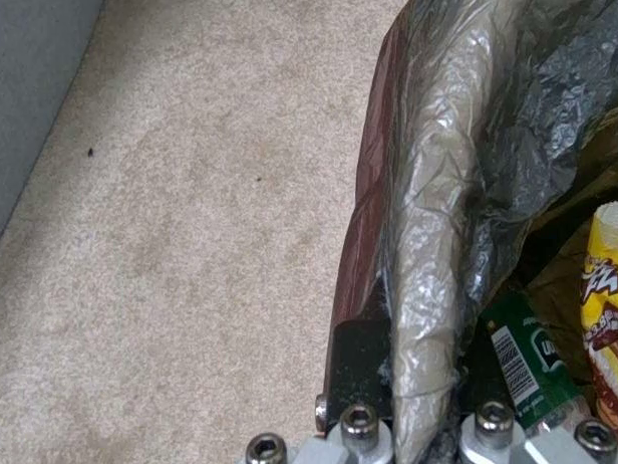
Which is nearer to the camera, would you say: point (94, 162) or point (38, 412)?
point (38, 412)
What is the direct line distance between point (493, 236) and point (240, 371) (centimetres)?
40.8
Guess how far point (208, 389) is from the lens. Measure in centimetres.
49.8
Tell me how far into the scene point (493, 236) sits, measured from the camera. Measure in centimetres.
12.6
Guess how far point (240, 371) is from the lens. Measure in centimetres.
50.3
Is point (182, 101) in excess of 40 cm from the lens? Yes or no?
yes
